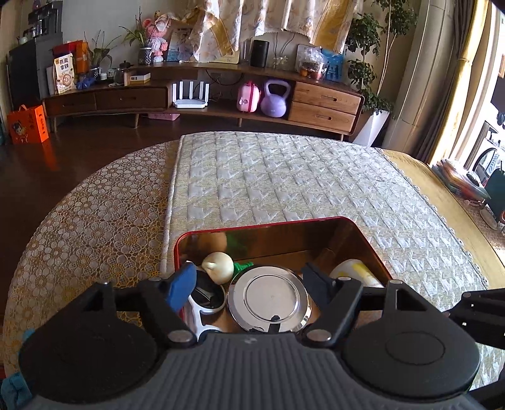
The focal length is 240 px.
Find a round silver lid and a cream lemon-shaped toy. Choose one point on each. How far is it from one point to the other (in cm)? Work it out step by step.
Round silver lid: pixel (267, 296), depth: about 19.2 cm
Cream lemon-shaped toy: pixel (218, 265), depth: about 21.1 cm
Offset across the image: about 5.0 cm
Depth offset = 21.1 - 19.2 = 1.9 cm
Straight-line distance = sqrt(offset across the image^2 + depth offset^2) = sqrt(5.0^2 + 1.9^2) = 5.3 cm
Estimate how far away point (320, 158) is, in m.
0.471
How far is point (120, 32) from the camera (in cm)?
124.0
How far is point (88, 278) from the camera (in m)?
0.207
